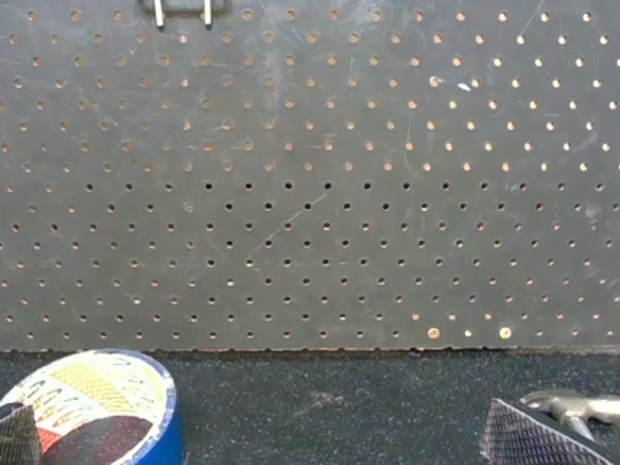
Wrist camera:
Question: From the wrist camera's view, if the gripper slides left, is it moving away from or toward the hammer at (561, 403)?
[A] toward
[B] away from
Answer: B

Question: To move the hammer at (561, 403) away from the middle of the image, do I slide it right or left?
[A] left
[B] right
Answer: B

